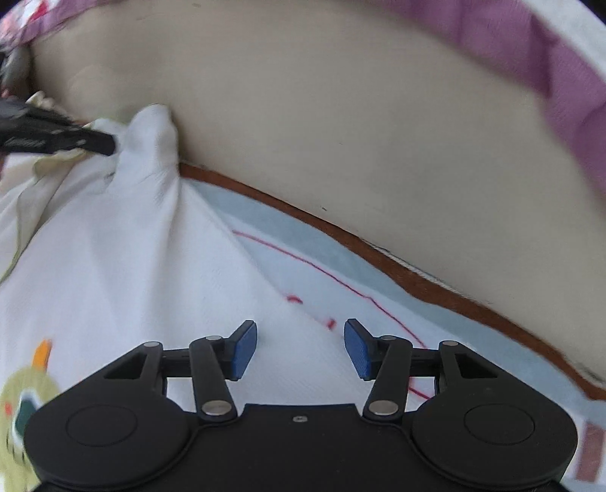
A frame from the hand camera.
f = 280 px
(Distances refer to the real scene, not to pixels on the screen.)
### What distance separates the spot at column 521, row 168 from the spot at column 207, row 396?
19.5 cm

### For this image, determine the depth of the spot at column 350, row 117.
16.7 cm

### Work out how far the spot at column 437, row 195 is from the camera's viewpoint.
17.4 cm

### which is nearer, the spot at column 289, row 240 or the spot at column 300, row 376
the spot at column 300, row 376

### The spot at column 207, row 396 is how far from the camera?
6.1 cm

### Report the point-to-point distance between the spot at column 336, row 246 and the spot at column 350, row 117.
11.2 cm

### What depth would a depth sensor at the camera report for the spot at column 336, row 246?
24.3 cm

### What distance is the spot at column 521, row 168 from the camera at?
12.5 cm

